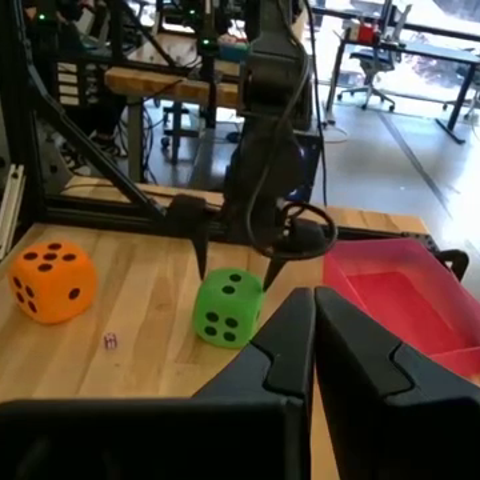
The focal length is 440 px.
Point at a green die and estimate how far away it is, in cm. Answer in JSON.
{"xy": [231, 295], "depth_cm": 55.2}
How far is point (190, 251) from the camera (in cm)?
75.1
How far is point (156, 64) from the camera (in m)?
1.732
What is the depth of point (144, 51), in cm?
189.8
